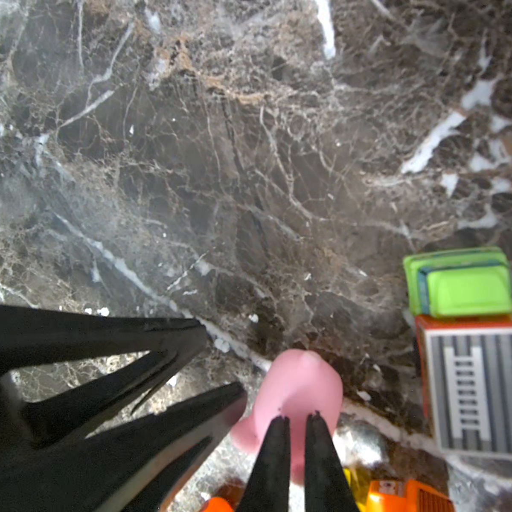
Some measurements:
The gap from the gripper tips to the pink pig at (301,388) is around 1 cm.
